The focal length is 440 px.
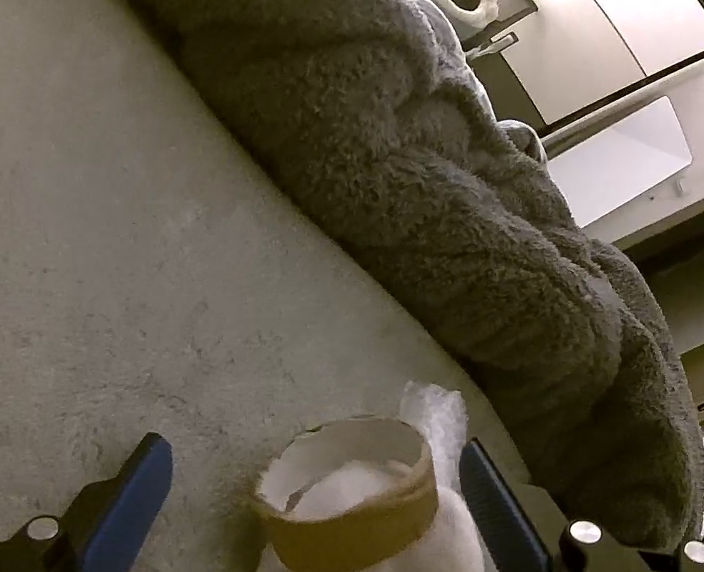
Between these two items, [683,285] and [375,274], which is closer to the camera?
[375,274]

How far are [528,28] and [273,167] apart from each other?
2051 millimetres

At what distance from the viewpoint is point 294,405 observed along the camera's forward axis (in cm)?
14.6

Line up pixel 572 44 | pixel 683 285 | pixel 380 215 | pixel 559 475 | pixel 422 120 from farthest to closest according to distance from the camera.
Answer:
pixel 683 285 → pixel 572 44 → pixel 559 475 → pixel 422 120 → pixel 380 215

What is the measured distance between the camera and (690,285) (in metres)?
2.418

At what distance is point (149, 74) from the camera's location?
157 millimetres

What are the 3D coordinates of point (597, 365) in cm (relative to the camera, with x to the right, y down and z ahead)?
(16.4, 4.9, 25.7)

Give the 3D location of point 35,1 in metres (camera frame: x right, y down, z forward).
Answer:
(-0.125, -0.123, 0.117)

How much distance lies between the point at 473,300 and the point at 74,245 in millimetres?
188

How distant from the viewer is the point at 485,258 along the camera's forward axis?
221mm

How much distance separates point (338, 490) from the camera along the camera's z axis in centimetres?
10.4

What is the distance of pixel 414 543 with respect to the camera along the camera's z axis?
0.326ft

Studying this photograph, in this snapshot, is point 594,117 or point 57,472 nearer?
point 57,472

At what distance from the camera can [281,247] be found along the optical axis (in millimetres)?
176

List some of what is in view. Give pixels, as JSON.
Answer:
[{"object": "brown cardboard ring", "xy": [354, 528]}]

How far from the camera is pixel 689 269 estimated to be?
8.216ft

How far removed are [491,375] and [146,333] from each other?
0.718ft

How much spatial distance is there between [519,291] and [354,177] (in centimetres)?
10.9
